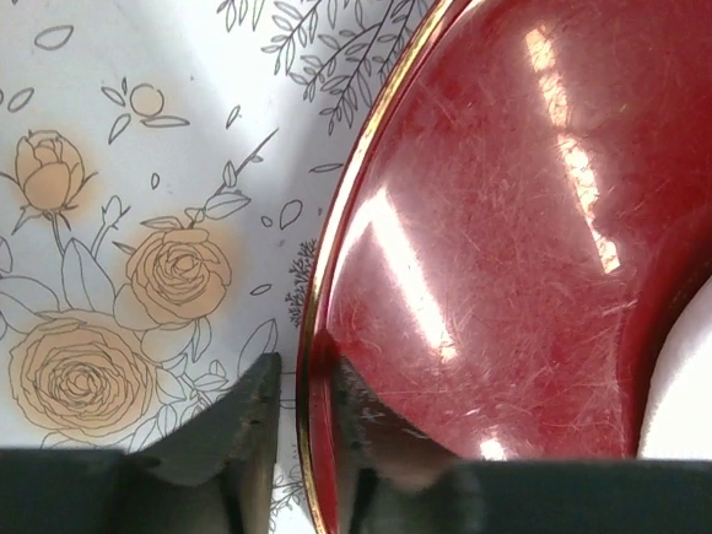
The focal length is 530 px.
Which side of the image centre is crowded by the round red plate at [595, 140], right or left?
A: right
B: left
A

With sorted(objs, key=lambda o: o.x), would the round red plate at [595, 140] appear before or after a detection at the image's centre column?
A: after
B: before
A

